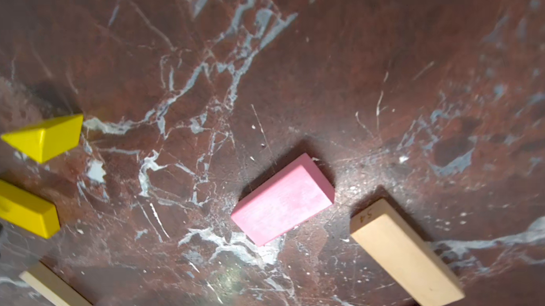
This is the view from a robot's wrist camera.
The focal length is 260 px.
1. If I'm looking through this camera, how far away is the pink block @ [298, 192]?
Approx. 15.1cm
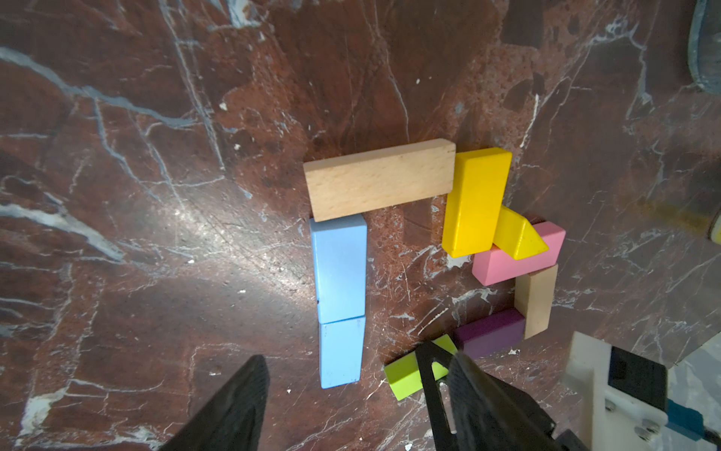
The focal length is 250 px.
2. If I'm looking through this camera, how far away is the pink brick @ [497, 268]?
Approx. 17.5cm
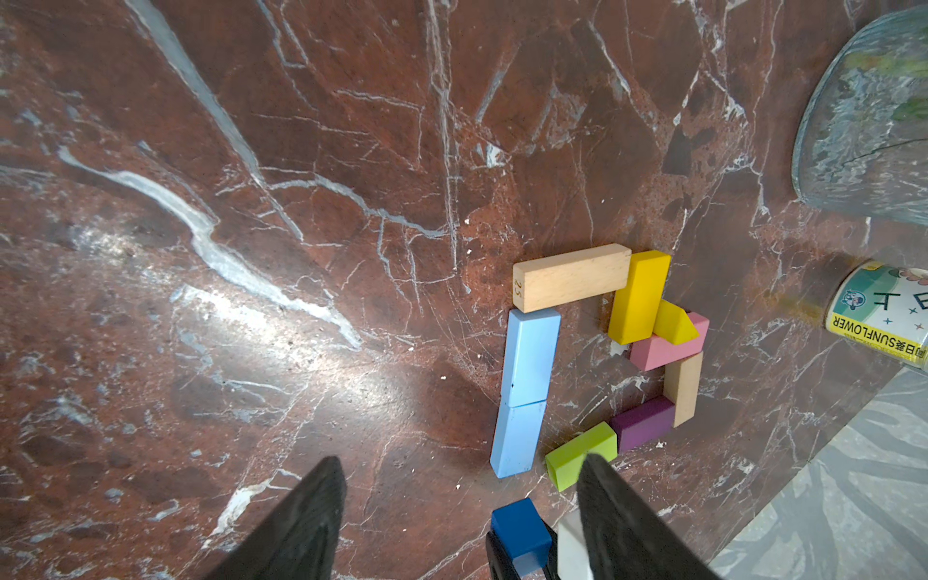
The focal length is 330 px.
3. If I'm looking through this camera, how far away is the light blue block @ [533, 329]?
Approx. 19.7cm
